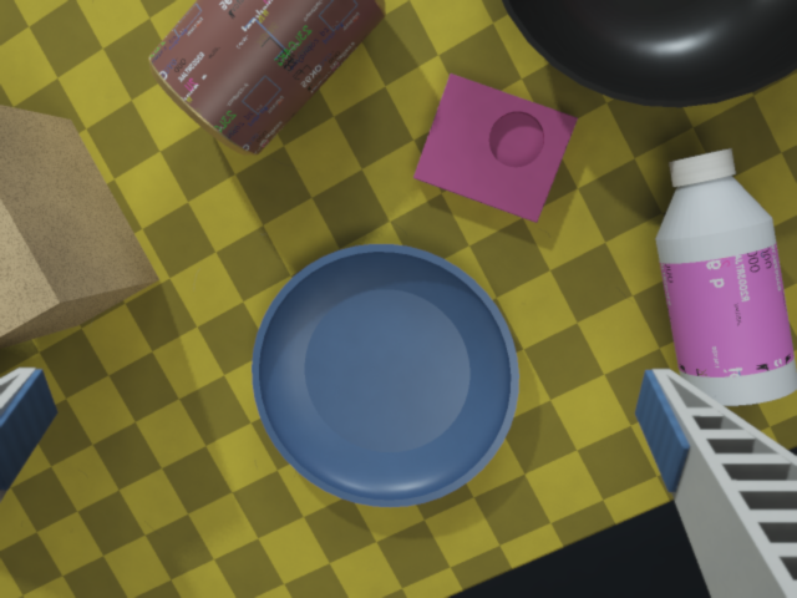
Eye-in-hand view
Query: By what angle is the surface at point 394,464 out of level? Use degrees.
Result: roughly 21°
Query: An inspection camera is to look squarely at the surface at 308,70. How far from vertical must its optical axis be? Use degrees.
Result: roughly 64°
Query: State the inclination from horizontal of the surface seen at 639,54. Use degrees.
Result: roughly 32°
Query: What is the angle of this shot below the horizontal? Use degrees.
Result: roughly 80°
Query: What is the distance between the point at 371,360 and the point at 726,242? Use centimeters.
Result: roughly 20.6 cm
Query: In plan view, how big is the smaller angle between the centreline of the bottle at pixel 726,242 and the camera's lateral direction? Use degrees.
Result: roughly 77°
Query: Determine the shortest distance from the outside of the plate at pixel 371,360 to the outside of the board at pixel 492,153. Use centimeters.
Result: roughly 3.7 cm
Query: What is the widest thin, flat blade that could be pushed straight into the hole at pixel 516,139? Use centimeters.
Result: roughly 3.0 cm
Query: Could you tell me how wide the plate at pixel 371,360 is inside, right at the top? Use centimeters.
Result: roughly 15.0 cm
